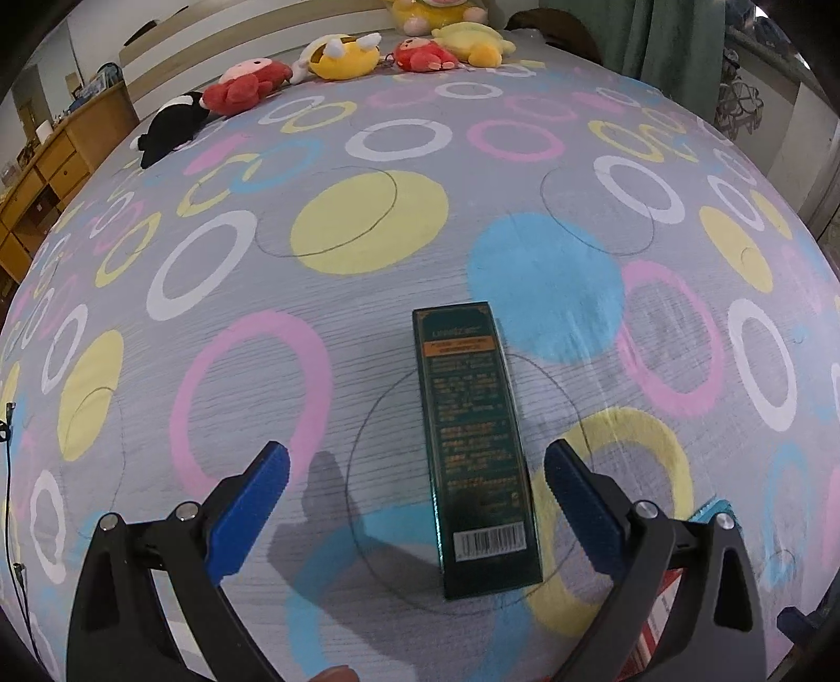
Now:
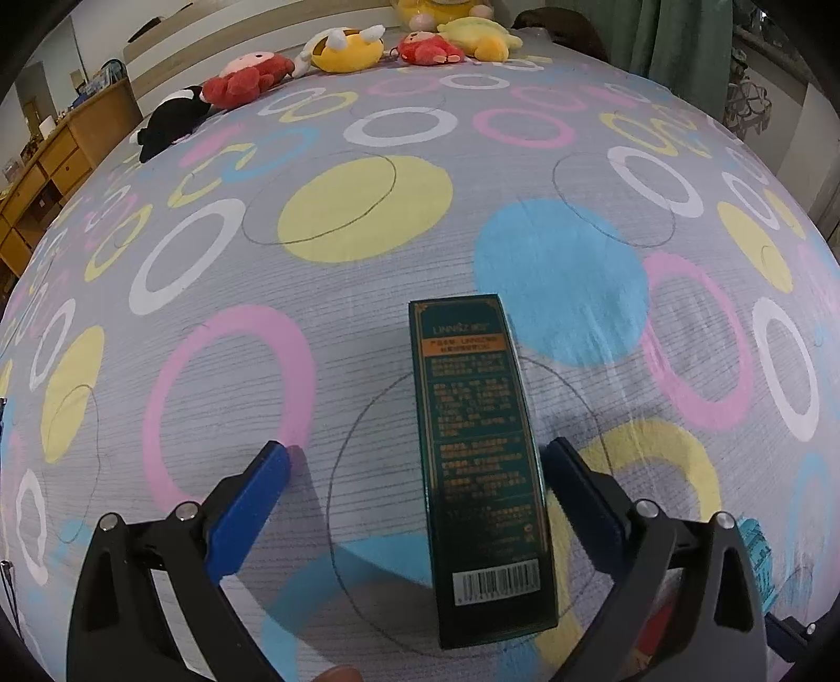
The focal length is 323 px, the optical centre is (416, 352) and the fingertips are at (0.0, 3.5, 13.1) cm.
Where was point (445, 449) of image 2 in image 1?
[445, 432]
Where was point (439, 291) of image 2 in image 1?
[438, 299]
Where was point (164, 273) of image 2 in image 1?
[181, 281]
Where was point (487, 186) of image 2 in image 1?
[480, 201]
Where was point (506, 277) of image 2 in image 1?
[497, 286]
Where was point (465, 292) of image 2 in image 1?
[461, 301]
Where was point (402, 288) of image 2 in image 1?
[407, 297]
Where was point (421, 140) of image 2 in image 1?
[419, 154]
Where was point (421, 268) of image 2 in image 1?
[423, 280]
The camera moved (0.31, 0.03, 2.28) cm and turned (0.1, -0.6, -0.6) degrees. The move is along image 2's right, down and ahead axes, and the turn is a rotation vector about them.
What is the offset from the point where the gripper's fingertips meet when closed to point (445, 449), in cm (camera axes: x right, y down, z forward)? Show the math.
Same point in image 1: (445, 432)
Lens distortion: too large to triangulate
Depth ≈ 9.0 cm
Right of the camera = (x − centre x) × depth / focal length = (445 − 416) × 9.0 / 323 = 0.8 cm
Down from the camera = (y − centre y) × depth / focal length = (449 − 352) × 9.0 / 323 = 2.7 cm
From the fingertips = (right, down, depth) − fingertips = (0.8, 2.7, 9.0) − (0.0, 3.5, 13.1) = (0.8, -0.8, -4.1) cm
If I closed now, would that point be between the fingertips? maybe
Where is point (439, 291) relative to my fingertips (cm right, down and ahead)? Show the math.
Same point in image 1: (438, 299)
Lens distortion: small
Corrected for the turn = (438, 299) rotated by (-0.1, 0.6, 0.6) degrees = (442, 300)
Disparity in y = 300 − 291 = 9 px, too small to triangulate
Depth ≈ 14.0 cm
Right of the camera = (x − centre x) × depth / focal length = (439 − 416) × 14.0 / 323 = 1.0 cm
Down from the camera = (y − centre y) × depth / focal length = (291 − 352) × 14.0 / 323 = -2.6 cm
From the fingertips = (right, down, depth) − fingertips = (1.0, -2.6, 14.0) − (0.0, 3.5, 13.1) = (1.0, -6.1, 0.9) cm
If I closed now, would that point be between the fingertips? no
